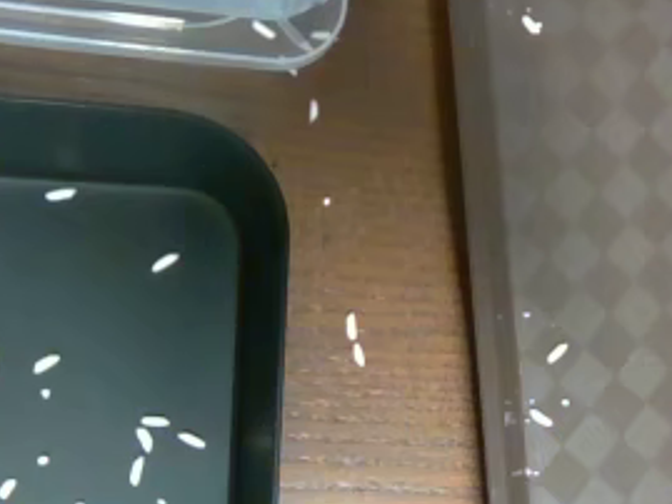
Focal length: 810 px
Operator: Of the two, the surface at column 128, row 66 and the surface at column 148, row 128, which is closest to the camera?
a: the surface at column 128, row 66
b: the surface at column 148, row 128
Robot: b: the surface at column 148, row 128
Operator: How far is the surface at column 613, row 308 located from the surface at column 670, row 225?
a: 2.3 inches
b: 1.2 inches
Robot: b: 1.2 inches
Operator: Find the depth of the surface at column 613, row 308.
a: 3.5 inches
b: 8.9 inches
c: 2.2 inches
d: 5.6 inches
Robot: b: 8.9 inches
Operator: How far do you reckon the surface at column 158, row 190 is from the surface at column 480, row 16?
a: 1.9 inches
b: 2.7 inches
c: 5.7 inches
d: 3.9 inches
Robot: d: 3.9 inches
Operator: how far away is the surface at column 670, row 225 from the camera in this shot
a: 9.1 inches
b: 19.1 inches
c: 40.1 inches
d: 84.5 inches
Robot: a: 9.1 inches
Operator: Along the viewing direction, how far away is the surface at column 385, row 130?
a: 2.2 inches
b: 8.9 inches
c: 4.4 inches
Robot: b: 8.9 inches
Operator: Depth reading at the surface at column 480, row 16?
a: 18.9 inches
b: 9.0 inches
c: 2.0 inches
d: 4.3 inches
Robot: b: 9.0 inches
